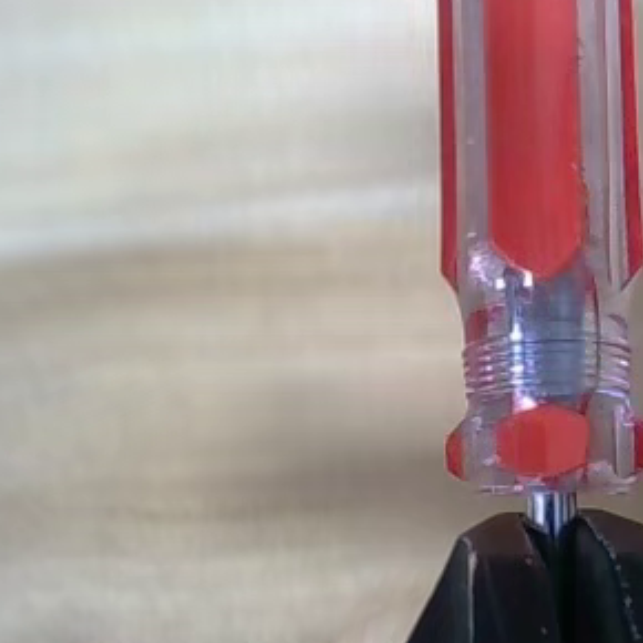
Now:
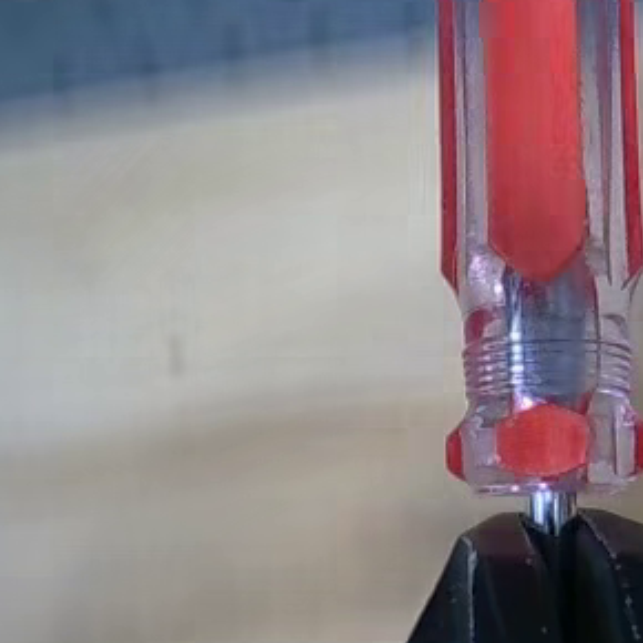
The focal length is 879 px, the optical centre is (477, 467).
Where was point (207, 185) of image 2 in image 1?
out of view
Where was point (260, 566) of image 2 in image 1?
[53, 430]
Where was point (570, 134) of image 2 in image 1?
moved
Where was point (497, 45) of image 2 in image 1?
moved
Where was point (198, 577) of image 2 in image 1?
out of view
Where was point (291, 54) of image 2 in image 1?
out of view
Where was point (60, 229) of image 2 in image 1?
out of view
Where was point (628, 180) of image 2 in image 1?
on the gripper
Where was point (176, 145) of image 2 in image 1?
out of view
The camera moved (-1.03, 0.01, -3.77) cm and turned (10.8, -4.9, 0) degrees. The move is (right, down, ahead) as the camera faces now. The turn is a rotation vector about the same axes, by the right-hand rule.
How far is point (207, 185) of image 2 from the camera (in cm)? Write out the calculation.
Same point in image 1: out of view, so can't triangulate
Estimated depth ≈ 22.7 cm
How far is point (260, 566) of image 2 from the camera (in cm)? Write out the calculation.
Same point in image 1: (53, 430)
Lens distortion: small
Without the rotation = (53, 430) rotated by (-10.8, 4.9, 0) degrees = (139, 595)
Parallax in x = 139 - 260 = -121 px
Pixels from centre = 139 - 477 = -338 px
Depth = (focal length × move right - pixels from centre × move ahead) / parallax = (879 × (-1.03) - (-338) × (-3.77)) / (-121) = (-905.37 - 1274.26) / (-121) = -2179.63 / (-121) = 18.0 cm
